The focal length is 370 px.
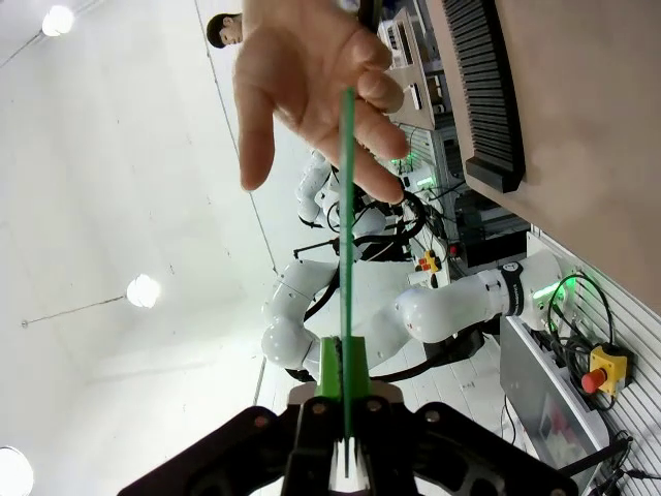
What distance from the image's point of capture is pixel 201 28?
382.3cm

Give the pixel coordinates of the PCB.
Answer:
(345, 207)

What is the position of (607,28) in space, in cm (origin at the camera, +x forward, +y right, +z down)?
(25.4, 28.9, -23.8)

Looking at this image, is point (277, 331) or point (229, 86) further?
point (229, 86)

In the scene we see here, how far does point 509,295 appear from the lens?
0.775m

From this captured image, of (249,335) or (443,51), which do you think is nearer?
(443,51)

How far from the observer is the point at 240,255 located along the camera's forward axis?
527.7cm

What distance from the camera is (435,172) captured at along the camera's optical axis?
1.795 m

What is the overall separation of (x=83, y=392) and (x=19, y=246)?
2.180m

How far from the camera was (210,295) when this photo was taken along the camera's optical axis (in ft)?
18.075

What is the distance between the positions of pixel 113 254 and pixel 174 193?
4.863ft

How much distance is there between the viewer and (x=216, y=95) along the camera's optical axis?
13.937ft

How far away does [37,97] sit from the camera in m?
3.773

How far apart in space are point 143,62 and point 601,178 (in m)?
5.114

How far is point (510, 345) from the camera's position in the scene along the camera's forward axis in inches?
41.30

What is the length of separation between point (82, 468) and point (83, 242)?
3381mm

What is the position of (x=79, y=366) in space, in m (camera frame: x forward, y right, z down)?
(4.325, -3.647, 1.590)
